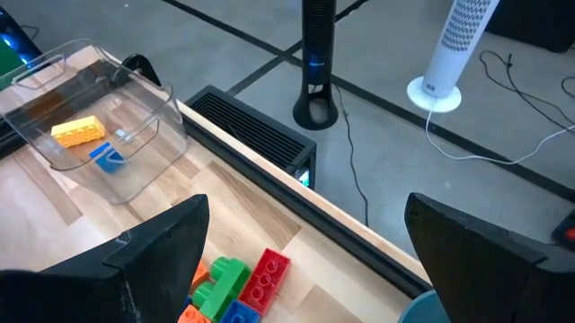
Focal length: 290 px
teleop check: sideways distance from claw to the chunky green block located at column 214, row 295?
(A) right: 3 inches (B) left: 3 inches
B
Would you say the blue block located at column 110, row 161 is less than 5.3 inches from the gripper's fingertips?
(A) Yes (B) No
B
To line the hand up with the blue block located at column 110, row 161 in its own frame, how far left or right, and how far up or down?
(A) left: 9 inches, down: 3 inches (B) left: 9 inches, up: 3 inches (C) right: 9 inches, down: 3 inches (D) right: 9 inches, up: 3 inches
A
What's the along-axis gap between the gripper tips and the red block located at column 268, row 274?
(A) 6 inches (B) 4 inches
A
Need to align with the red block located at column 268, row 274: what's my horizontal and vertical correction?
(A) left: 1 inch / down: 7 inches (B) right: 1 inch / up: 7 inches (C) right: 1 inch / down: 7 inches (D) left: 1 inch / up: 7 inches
A
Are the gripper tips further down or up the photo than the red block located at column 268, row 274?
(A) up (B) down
A
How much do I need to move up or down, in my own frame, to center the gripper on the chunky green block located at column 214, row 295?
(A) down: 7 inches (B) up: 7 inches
A
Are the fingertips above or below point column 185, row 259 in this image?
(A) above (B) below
A
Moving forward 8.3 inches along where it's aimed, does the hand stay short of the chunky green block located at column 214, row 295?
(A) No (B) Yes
A
